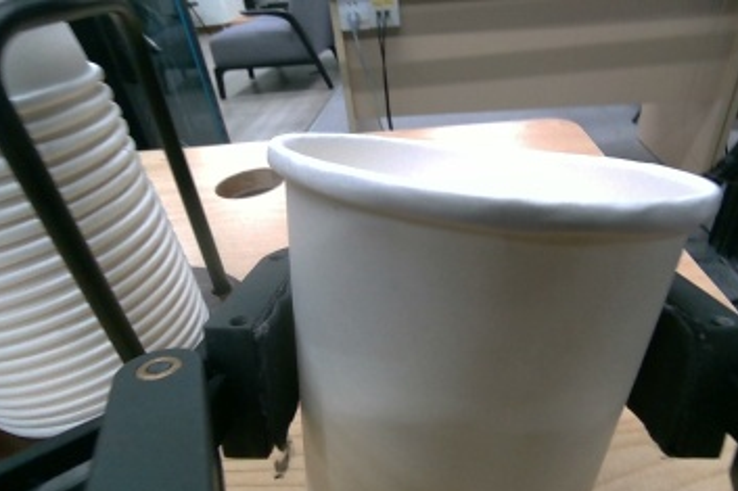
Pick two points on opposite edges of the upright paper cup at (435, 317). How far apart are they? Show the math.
Physical size ~ 5.3 cm
Edge pixels: (295, 317), (657, 317)
Size in pixels = 657 - 295 = 362 px
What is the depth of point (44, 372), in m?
0.13
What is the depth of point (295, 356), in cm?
7.9
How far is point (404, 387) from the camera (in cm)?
6.0
